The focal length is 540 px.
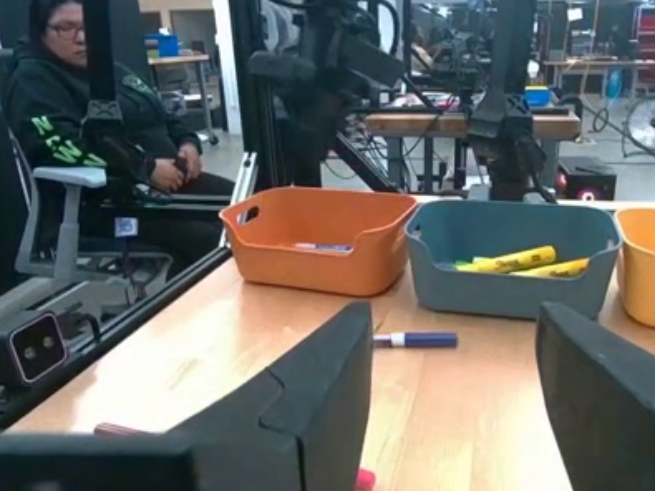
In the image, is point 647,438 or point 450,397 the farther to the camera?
point 450,397

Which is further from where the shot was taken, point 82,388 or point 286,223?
point 286,223

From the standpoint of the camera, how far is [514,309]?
49.2 cm

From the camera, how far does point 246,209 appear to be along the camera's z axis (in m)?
0.653

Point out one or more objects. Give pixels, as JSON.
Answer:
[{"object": "seated person", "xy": [75, 116]}]

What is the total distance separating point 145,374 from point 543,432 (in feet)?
1.058

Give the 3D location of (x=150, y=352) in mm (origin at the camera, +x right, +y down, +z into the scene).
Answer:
(-155, 96, 505)

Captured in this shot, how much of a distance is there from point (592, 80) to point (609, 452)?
397.7cm

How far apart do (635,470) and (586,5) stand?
4.081 m

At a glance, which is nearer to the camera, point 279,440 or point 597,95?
point 279,440

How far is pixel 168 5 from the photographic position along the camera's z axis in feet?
13.842

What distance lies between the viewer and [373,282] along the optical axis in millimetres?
567

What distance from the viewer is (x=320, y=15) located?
1.787ft

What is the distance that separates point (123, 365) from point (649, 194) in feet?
10.033

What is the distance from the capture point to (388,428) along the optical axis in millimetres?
381

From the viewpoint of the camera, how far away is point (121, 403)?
435mm

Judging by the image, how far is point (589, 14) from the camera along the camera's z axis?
3418mm

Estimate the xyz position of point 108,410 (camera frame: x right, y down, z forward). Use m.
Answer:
(-0.161, 0.124, 0.427)
